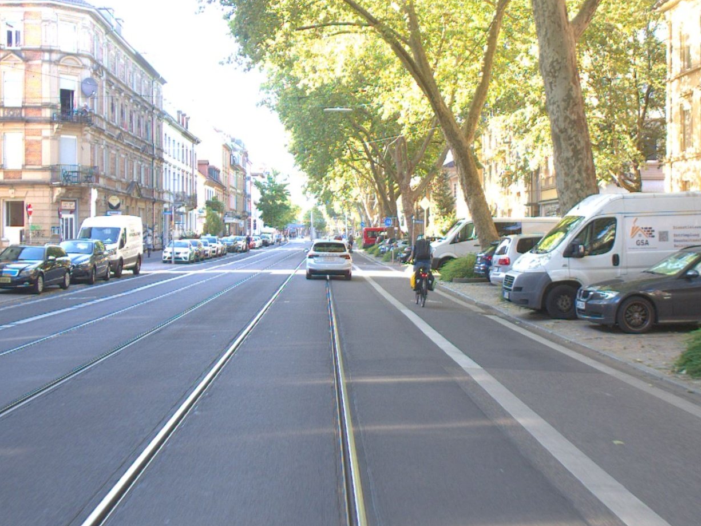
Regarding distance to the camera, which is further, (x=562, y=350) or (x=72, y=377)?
(x=562, y=350)

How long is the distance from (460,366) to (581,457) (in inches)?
170

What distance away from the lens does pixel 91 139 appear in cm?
5908

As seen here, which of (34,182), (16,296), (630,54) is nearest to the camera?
(16,296)

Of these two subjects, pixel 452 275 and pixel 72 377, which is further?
pixel 452 275

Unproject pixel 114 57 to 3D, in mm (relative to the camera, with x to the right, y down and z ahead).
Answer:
(-17052, -14123, 66242)

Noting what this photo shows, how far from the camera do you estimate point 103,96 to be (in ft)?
204

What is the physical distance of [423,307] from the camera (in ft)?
70.6

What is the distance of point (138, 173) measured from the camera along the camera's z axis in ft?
245

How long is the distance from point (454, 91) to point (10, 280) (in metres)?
19.5

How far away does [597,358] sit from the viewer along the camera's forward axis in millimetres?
12845

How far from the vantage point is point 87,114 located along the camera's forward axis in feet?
188

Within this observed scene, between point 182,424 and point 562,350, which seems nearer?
point 182,424

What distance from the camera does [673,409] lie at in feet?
29.0

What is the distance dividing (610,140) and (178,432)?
46626 mm

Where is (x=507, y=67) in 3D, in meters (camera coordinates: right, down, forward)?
(7.63, -9.07, 44.72)

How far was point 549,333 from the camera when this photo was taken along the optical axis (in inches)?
638

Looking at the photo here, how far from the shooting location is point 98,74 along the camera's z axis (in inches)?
2370

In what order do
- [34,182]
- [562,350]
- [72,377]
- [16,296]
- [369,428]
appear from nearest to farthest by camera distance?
[369,428] < [72,377] < [562,350] < [16,296] < [34,182]

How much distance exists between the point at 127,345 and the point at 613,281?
8355 millimetres

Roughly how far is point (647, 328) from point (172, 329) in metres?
8.07

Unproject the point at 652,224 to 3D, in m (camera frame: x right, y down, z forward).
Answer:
(5.99, -0.74, 18.36)

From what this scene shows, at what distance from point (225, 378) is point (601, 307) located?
8.01 meters
